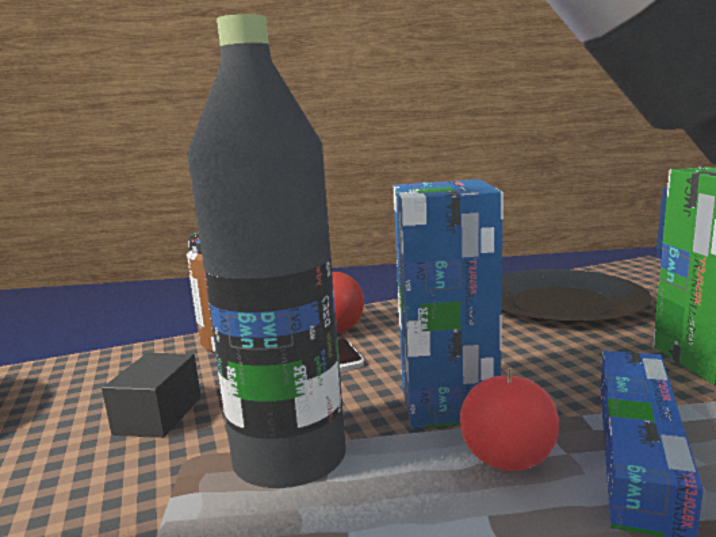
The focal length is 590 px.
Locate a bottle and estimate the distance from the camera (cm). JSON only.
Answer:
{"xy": [267, 267], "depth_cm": 36.8}

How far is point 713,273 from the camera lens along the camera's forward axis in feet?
1.656

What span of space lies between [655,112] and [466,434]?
0.270 m

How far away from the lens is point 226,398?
16.18 inches

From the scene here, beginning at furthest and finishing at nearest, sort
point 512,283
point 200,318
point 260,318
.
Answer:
point 512,283 → point 200,318 → point 260,318

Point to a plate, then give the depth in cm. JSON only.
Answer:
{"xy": [571, 295], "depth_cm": 75.7}

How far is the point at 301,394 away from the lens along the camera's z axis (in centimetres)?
39.6

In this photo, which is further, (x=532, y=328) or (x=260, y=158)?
(x=532, y=328)

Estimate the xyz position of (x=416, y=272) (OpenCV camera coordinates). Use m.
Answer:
(0.044, 0.003, 0.442)

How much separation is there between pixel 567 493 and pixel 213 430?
285 millimetres

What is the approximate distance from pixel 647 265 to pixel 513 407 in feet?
1.960

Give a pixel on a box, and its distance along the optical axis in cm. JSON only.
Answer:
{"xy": [152, 395], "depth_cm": 47.9}

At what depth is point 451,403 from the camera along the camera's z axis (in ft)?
1.552

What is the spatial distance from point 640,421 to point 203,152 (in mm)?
338

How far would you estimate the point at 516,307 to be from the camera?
2.345 ft

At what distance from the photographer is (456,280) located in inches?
17.52

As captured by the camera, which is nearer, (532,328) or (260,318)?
(260,318)

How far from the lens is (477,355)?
462 millimetres

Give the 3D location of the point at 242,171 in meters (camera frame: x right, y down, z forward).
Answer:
(-0.069, -0.058, 0.351)

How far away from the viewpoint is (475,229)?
1.426 feet
